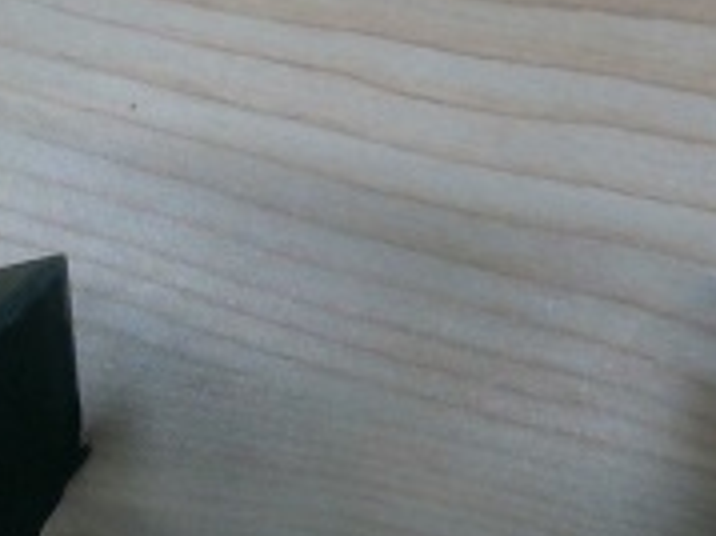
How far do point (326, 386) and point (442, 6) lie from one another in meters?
0.063

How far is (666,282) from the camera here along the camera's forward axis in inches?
4.39

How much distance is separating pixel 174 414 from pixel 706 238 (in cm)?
7.1

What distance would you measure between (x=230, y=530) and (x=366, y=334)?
28 millimetres

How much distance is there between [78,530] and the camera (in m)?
0.096

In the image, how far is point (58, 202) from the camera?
0.379 ft

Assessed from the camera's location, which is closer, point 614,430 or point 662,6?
point 614,430

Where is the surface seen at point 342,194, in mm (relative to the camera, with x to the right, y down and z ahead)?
(-2, -10, 117)

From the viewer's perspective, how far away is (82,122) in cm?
12.2

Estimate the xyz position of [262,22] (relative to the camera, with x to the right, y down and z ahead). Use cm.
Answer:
(-1.5, -3.7, 13.1)

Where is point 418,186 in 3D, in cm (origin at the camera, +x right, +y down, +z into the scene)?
(0.8, -1.1, 11.7)

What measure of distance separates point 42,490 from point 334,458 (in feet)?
0.107

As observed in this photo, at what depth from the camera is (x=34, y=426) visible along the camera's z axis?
8.1 centimetres

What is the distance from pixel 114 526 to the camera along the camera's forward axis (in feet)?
0.315

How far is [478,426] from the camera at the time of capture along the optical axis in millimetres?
102

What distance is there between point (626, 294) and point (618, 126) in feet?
0.086

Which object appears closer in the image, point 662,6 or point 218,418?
point 218,418

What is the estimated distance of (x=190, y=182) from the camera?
0.385 feet

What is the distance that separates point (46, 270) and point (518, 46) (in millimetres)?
77

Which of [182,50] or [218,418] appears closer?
[218,418]

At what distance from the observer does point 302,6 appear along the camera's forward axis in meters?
0.133
